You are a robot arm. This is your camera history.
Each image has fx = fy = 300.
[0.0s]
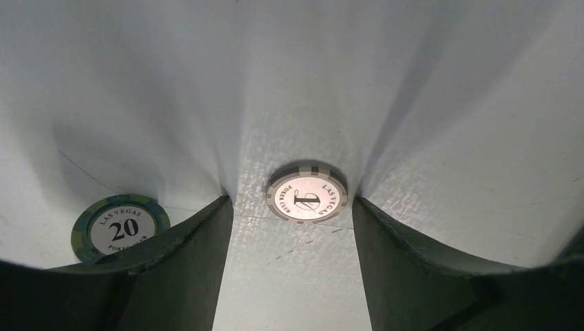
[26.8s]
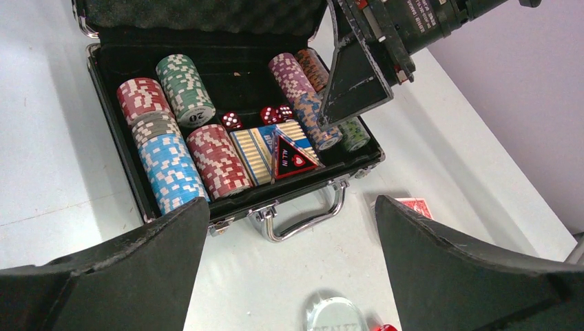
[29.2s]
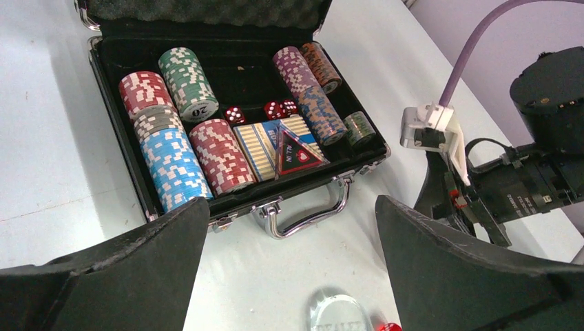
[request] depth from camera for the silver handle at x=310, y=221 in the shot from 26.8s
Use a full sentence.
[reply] The silver handle at x=310, y=221 in the shot from 26.8s is at a depth of 32.8 cm.
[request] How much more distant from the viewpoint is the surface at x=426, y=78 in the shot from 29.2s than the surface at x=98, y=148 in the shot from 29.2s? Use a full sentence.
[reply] With the surface at x=98, y=148 in the shot from 29.2s set to zero depth, the surface at x=426, y=78 in the shot from 29.2s sits at 37.3 cm.
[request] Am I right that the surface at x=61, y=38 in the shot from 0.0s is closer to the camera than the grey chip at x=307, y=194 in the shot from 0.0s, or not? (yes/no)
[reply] Yes.
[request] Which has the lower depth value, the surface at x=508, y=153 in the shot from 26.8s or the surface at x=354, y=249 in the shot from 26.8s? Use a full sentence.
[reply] Of the surface at x=354, y=249 in the shot from 26.8s and the surface at x=508, y=153 in the shot from 26.8s, the one nearer the lens is the surface at x=354, y=249 in the shot from 26.8s.
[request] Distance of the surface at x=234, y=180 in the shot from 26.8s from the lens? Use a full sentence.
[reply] Relative to the camera, the surface at x=234, y=180 in the shot from 26.8s sits at a depth of 26.0 cm.
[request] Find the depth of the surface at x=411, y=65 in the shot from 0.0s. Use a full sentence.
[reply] The camera is separated from the surface at x=411, y=65 in the shot from 0.0s by 10.0 cm.
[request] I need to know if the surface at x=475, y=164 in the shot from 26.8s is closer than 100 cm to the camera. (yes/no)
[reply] Yes.
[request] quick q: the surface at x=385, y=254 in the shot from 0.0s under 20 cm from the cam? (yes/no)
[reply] Yes.
